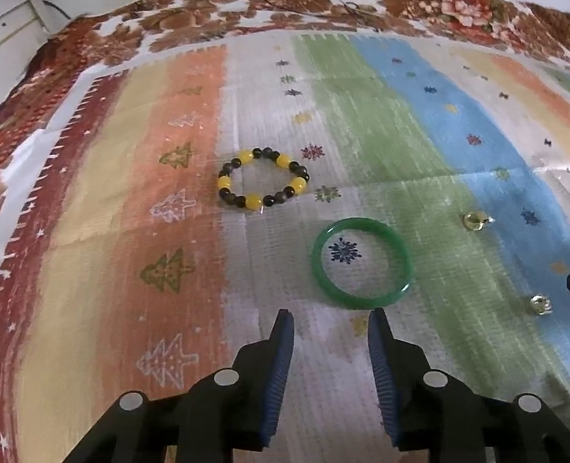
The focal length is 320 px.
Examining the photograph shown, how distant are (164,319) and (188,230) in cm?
7.7

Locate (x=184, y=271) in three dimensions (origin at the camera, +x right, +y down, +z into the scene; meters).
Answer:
(-0.075, 0.029, 0.225)

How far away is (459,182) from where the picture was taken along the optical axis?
0.888 ft

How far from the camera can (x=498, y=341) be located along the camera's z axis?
17.5 cm

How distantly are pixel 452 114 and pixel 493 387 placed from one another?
1.068 feet

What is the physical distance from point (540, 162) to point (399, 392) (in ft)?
1.235

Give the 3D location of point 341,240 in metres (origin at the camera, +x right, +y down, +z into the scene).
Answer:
(0.042, 0.007, 0.237)

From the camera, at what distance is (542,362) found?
0.157m

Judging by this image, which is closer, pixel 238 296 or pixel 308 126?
pixel 238 296

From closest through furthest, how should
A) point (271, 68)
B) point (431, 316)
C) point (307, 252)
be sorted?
point (431, 316) < point (307, 252) < point (271, 68)

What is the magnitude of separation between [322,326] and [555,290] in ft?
0.656

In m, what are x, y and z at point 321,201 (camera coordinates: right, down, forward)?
(0.030, -0.025, 0.262)

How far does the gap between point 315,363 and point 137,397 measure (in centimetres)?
12.9

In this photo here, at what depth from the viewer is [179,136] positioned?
1.093ft

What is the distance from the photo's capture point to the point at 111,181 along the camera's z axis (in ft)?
0.978

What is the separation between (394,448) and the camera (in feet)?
0.466

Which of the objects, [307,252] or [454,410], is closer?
[454,410]

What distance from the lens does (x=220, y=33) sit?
21.89 inches

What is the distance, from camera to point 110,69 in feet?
1.675

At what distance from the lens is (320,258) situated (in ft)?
0.749

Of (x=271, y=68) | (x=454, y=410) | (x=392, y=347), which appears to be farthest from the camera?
(x=271, y=68)

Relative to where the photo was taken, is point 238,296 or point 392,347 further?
point 238,296

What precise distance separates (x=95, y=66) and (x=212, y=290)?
2.046 ft
